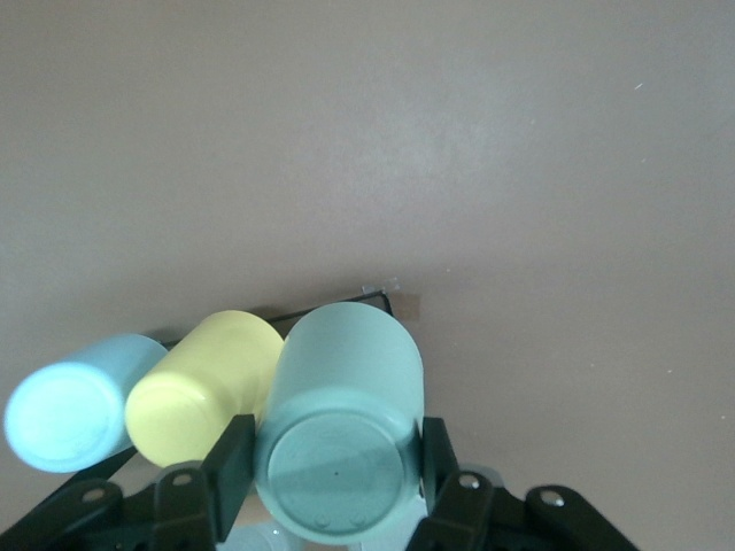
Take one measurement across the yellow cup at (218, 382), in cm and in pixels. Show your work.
Real span ≈ 10.3 cm
Edges: (143, 454), (274, 329)
Apparent span = √((274 - 143)² + (454 - 329)²) = 181 px
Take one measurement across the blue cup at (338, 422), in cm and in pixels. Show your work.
Real span ≈ 5.2 cm
Edges: (263, 418), (418, 428)
Apparent span = √((418 - 263)² + (428 - 418)²) = 155 px
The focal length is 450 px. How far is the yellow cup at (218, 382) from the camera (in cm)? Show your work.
Distance from the camera = focal length · real span / apparent span = 450 · 10.3 / 181 = 25.6 cm
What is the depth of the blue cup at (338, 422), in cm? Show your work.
Distance from the camera = focal length · real span / apparent span = 450 · 5.2 / 155 = 15.1 cm
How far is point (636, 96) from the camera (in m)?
0.349
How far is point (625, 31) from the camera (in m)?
0.342
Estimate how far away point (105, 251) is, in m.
0.371
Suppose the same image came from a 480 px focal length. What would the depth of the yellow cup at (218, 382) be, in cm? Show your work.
Distance from the camera = focal length · real span / apparent span = 480 · 10.3 / 181 = 27.3 cm
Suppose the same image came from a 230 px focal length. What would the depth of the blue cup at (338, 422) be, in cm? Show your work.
Distance from the camera = focal length · real span / apparent span = 230 · 5.2 / 155 = 7.7 cm
